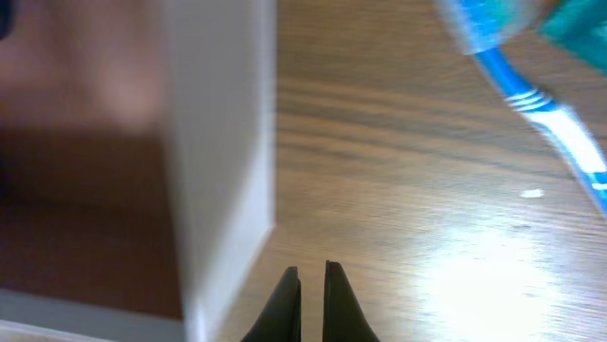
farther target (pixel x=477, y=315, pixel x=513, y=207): pixel x=477, y=315
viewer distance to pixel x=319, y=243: 186 millimeters
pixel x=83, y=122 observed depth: 189 millimeters
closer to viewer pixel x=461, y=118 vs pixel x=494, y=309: pixel x=461, y=118
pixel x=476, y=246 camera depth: 169 millimeters
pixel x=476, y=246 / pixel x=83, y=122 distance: 243 millimeters
